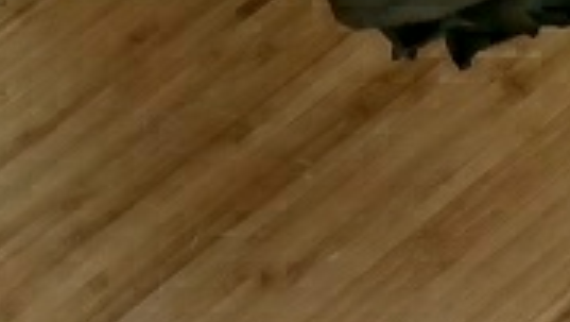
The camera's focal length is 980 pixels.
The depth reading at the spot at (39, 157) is 44.1 cm.
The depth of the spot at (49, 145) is 44.2 cm.
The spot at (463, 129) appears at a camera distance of 44.0 cm.
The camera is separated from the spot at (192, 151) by 44.0 cm.
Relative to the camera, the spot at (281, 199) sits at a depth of 43.2 cm.
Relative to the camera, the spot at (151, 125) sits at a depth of 44.3 cm.
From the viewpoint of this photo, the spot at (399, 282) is 42.2 cm away.
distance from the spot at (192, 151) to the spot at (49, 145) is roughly 6.5 cm
